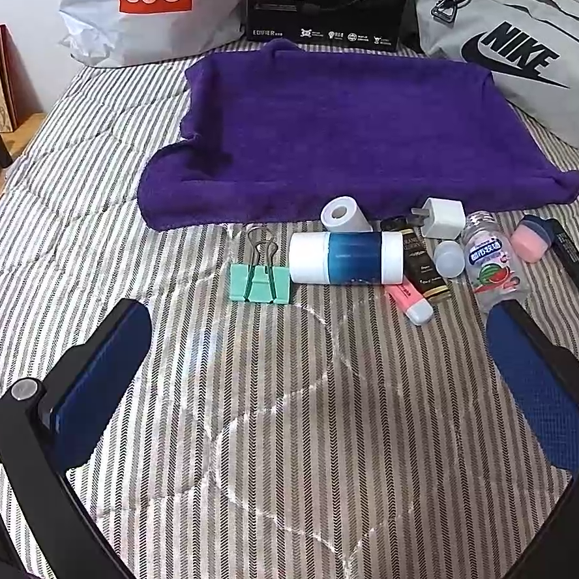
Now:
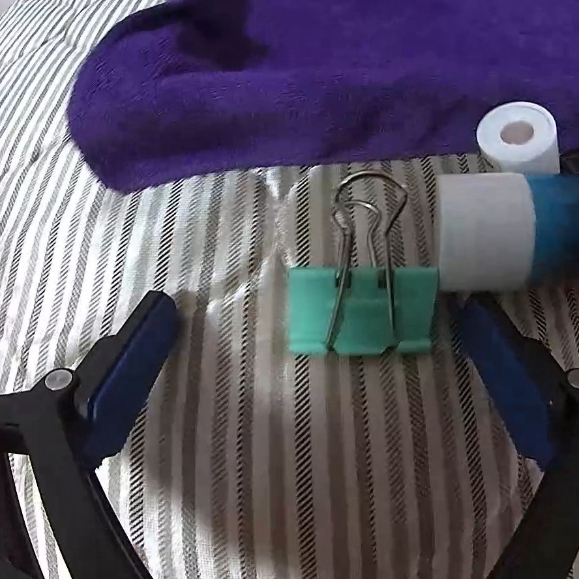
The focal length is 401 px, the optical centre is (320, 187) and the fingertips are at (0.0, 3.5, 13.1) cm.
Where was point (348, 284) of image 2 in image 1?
[254, 271]
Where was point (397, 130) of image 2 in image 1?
[286, 209]
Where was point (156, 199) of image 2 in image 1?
[175, 234]
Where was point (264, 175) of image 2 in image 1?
[226, 226]
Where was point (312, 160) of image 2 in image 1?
[247, 222]
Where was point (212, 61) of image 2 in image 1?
[202, 171]
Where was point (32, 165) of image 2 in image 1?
[105, 212]
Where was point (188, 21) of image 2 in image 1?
[191, 148]
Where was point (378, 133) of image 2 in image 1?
[277, 210]
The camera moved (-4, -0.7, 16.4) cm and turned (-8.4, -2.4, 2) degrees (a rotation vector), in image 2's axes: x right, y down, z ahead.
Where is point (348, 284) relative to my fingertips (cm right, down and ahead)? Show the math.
In image 1: (254, 271)
Lens distortion: small
Without the rotation = (254, 271) rotated by (8.4, 2.4, -2) degrees = (274, 213)
Parallax in x = 274 - 348 = -74 px
Pixels from centre = 274 - 320 = -46 px
Depth = (focal length * move right - pixels from centre * move ahead) / parallax = (401 * (-4) - (-46) * 16.4) / (-74) = (-1604 - (-754.4)) / (-74) = -849.6 / (-74) = 11.5 cm
Right of the camera = (x - centre x) * depth / focal length = (348 - 320) * 11.5 / 401 = 0.8 cm
Down from the camera = (y - centre y) * depth / focal length = (284 - 187) * 11.5 / 401 = 2.8 cm
Offset = (right, down, depth) - fingertips = (0.8, 2.8, 11.5) - (0.0, 3.5, 13.1) = (0.8, -0.7, -1.6) cm
Would the fingertips close on that exact spot? maybe
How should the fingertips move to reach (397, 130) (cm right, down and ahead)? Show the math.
In image 1: (286, 209)
Lens distortion: small
Without the rotation = (286, 209) rotated by (8.4, 2.4, -2) degrees = (303, 151)
Parallax in x = 303 - 397 = -94 px
Pixels from centre = 303 - 320 = -17 px
Depth = (focal length * move right - pixels from centre * move ahead) / parallax = (401 * (-4) - (-17) * 16.4) / (-94) = (-1604 - (-278.8)) / (-94) = -1325.2 / (-94) = 14.1 cm
Right of the camera = (x - centre x) * depth / focal length = (397 - 320) * 14.1 / 401 = 2.7 cm
Down from the camera = (y - centre y) * depth / focal length = (130 - 187) * 14.1 / 401 = -2.0 cm
Offset = (right, down, depth) - fingertips = (2.7, -2.0, 14.1) - (0.0, 3.5, 13.1) = (2.7, -5.5, 1.0) cm
Would the fingertips close on that exact spot? no
